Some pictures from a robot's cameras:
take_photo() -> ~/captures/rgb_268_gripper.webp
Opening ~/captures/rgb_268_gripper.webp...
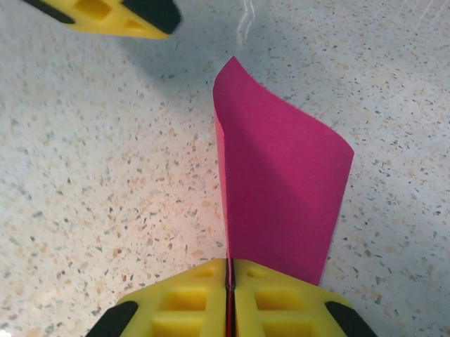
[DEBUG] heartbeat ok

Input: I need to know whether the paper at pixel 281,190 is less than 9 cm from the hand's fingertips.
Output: yep
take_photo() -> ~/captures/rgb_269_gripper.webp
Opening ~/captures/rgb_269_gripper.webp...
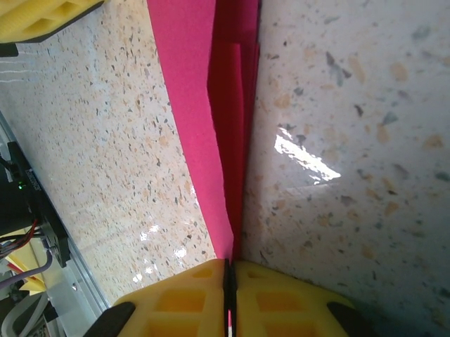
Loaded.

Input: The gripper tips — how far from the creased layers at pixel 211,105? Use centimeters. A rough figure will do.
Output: Something like 6 cm.
